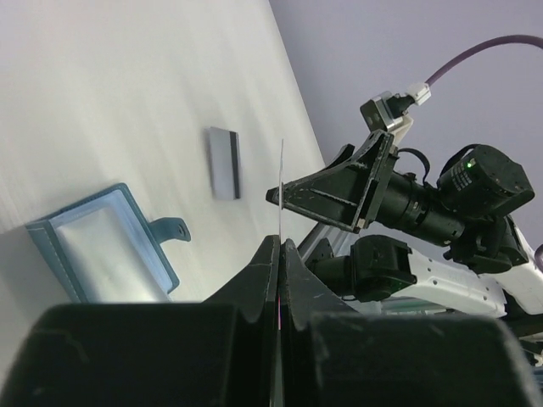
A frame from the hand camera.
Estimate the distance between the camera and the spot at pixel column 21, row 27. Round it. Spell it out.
twenty-four centimetres
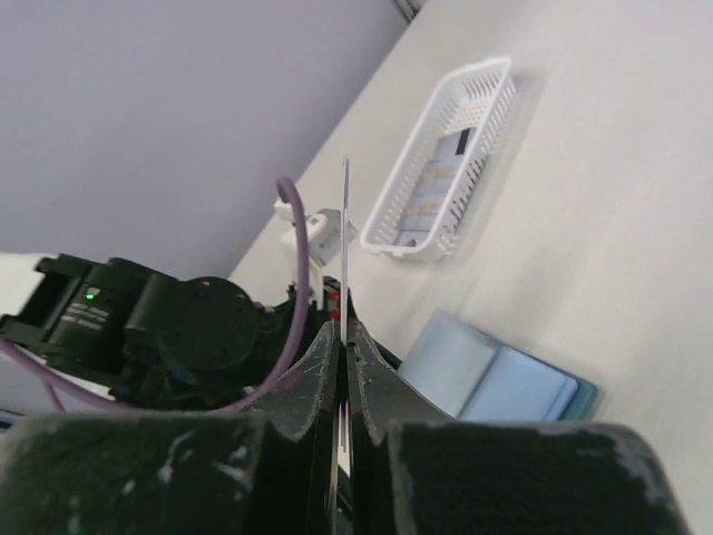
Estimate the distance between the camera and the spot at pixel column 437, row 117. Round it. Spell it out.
fifty-seven centimetres
